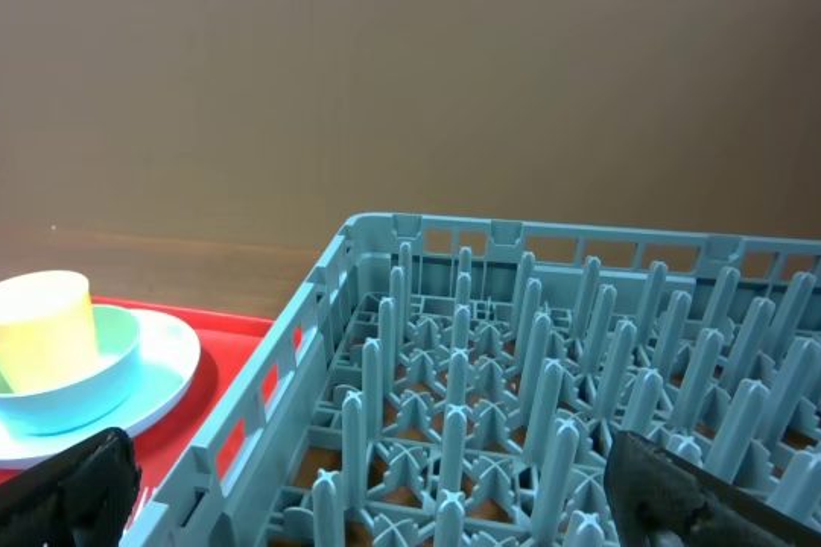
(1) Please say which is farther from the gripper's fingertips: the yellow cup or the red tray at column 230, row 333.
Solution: the red tray
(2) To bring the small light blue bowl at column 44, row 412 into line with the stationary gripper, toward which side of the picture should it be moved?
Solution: right
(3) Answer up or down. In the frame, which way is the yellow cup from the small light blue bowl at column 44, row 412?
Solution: up
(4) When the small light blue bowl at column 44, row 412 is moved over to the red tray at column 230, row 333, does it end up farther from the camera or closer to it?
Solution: farther
